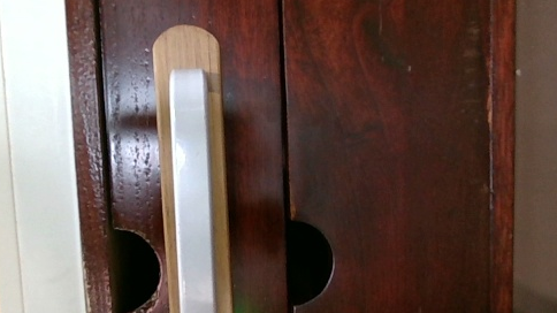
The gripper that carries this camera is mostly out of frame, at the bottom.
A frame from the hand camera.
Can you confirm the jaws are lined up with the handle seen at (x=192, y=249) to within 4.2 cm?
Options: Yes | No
Yes

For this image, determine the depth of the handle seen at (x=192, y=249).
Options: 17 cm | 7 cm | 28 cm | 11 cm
17 cm

